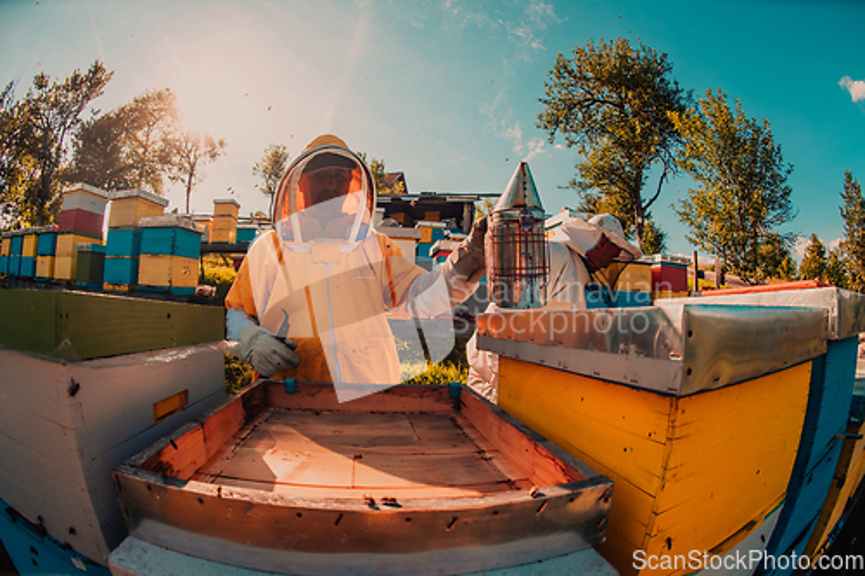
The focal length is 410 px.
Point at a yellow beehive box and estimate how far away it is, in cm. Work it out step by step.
Pixel: (168, 270)
Endpoints: (139, 268), (198, 272)
Span in the image = √((198 − 139)² + (272 − 268)²) = 59 px
True span ≈ 44.8 cm
Depth = focal length × true span / span in the image = 410 × 44.8 / 59 = 311.3 cm
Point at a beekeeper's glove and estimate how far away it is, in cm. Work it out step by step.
Pixel: (471, 253)
Endpoints: (464, 277), (481, 218)
Span in the image = √((481 − 464)² + (277 − 218)²) = 61 px
True span ≈ 20.2 cm
Depth = focal length × true span / span in the image = 410 × 20.2 / 61 = 135.8 cm
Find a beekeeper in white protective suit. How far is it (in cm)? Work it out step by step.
Pixel: (336, 281)
Endpoints: (322, 381), (346, 146)
Span in the image = √((346 − 322)² + (381 − 146)²) = 236 px
True span ≈ 82.1 cm
Depth = focal length × true span / span in the image = 410 × 82.1 / 236 = 142.6 cm
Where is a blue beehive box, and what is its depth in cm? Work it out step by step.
Pixel: (170, 237)
Endpoints: (142, 232), (199, 243)
Span in the image = √((199 − 142)² + (243 − 232)²) = 58 px
True span ≈ 44.2 cm
Depth = focal length × true span / span in the image = 410 × 44.2 / 58 = 312.4 cm
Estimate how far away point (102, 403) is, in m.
0.717
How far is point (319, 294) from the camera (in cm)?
140.0
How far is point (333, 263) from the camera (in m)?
1.411
